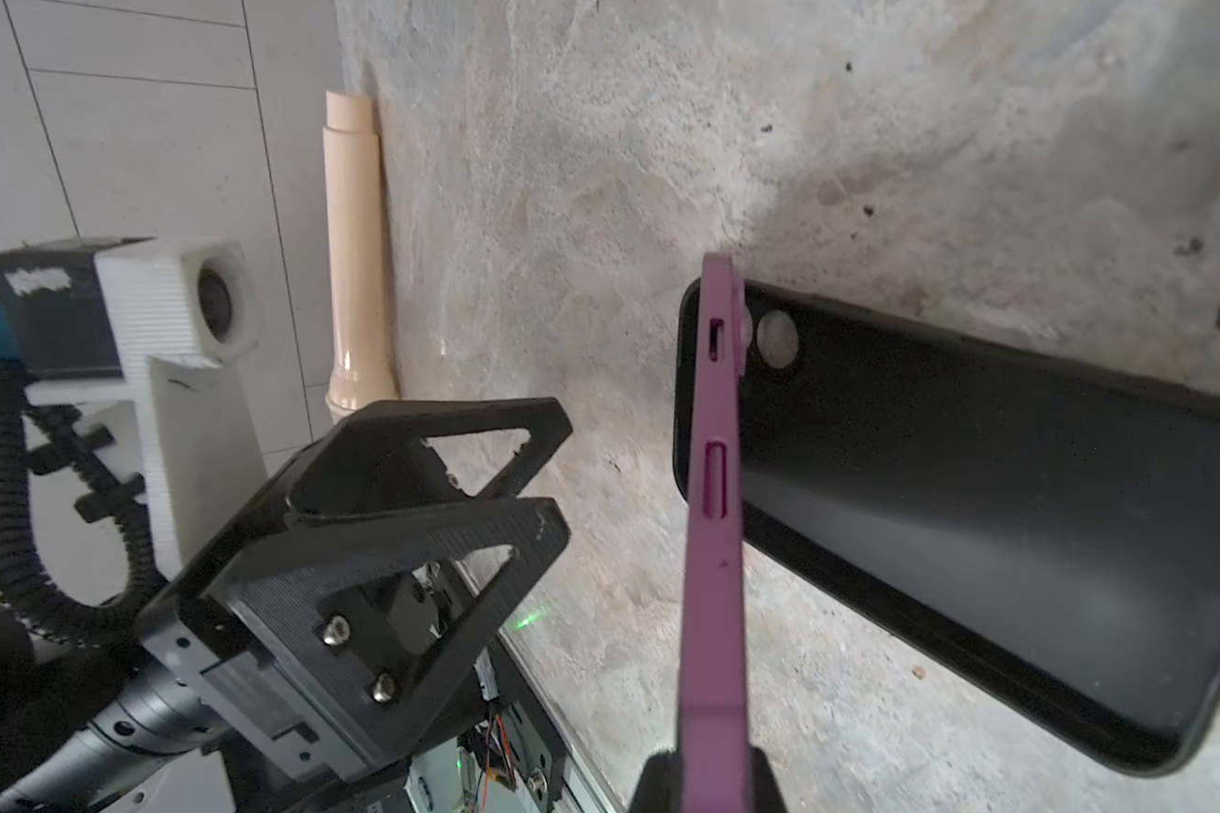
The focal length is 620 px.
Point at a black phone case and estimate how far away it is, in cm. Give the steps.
Position in the image: (991, 528)
Endpoints: (960, 675), (1040, 355)
Span in the image = √((1040 − 960)² + (675 − 355)²) = 330 px
Actual span ≈ 7.7 cm
Depth = focal length × actual span ÷ span in the image = 620 × 7.7 ÷ 330 = 14.5 cm
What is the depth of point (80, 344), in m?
0.16
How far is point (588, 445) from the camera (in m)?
0.29
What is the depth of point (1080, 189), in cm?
12.0
